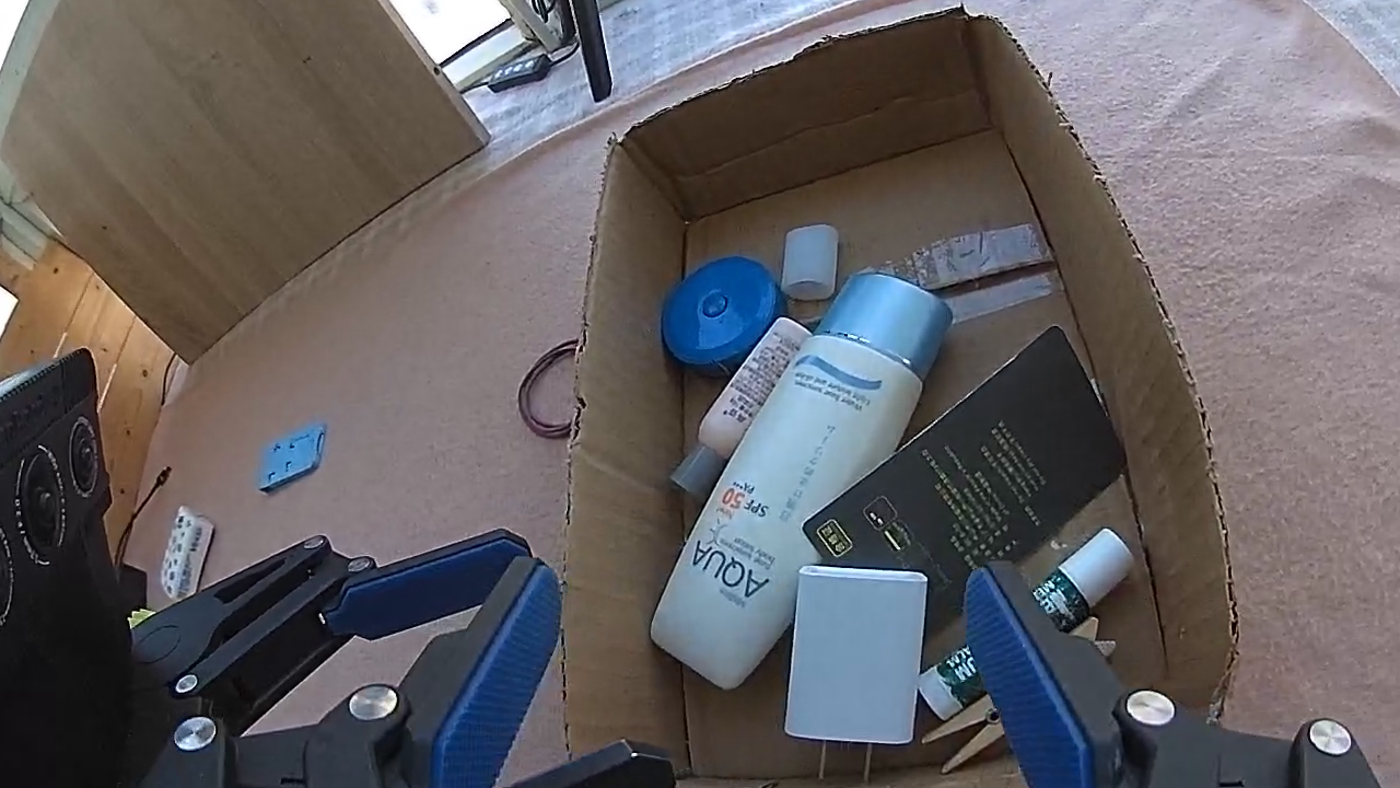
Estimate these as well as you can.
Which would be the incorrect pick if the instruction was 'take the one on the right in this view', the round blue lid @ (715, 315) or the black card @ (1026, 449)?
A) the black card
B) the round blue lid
B
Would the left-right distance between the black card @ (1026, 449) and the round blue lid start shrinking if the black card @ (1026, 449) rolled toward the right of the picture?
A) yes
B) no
B
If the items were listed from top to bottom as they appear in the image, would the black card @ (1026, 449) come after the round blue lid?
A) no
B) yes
B
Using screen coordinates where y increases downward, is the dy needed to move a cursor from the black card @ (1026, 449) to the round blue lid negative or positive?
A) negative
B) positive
A
